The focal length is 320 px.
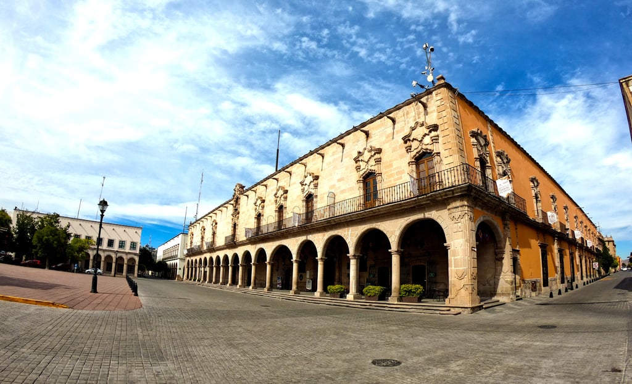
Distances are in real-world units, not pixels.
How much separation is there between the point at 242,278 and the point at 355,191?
1788 cm

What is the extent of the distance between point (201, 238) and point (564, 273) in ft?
148

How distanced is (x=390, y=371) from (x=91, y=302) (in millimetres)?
11268

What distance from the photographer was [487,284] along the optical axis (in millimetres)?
15836

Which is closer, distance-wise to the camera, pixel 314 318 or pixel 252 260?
pixel 314 318

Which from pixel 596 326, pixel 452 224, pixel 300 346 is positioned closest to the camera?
pixel 300 346

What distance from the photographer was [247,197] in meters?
35.7

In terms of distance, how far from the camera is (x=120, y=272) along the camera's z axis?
6406 cm

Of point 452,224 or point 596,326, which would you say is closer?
point 596,326

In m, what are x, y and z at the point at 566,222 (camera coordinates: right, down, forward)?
(23.27, 2.84, 30.09)

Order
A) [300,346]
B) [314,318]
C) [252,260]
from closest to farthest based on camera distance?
[300,346] < [314,318] < [252,260]

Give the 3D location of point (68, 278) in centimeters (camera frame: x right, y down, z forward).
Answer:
(-2004, 696, 2617)

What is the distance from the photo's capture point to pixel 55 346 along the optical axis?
5383 mm

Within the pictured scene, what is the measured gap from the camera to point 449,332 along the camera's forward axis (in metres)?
8.62

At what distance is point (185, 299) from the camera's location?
16.2 metres

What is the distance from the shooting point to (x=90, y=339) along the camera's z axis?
6.08 meters

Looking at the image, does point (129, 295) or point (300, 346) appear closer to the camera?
point (300, 346)

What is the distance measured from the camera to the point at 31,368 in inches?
167

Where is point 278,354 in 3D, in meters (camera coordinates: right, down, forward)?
(-0.71, 3.01, 6.02)

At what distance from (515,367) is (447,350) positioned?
139cm

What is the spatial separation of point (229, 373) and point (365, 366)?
7.18 ft

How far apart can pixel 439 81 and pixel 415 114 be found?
1.91 metres

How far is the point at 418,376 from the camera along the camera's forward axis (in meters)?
4.84
